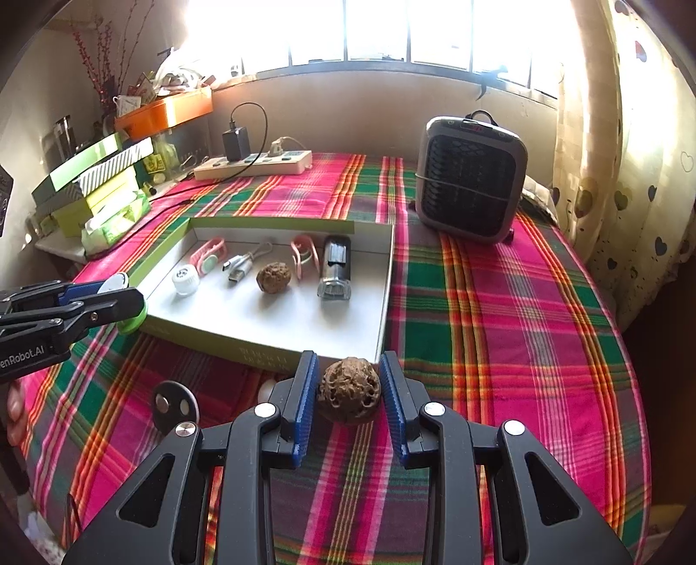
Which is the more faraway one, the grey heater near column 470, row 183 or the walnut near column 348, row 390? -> The grey heater.
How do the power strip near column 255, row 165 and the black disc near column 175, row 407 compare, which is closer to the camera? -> The black disc.
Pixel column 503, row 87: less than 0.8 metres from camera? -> Yes.
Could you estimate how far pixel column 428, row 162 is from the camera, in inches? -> Roughly 9.8 inches.
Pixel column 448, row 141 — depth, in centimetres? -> Roughly 22.3 centimetres.
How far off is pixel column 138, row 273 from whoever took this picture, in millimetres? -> Roughly 208 millimetres.
